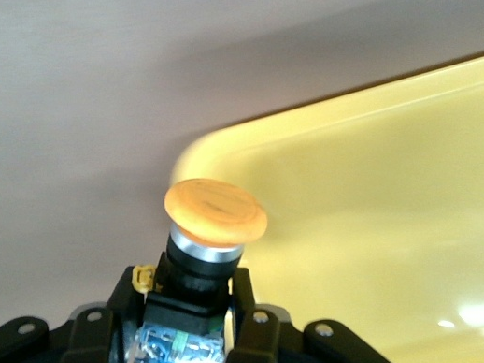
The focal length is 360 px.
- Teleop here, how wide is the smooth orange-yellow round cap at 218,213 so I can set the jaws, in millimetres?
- 36 millimetres.
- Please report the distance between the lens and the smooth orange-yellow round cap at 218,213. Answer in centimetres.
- 12.6 centimetres.
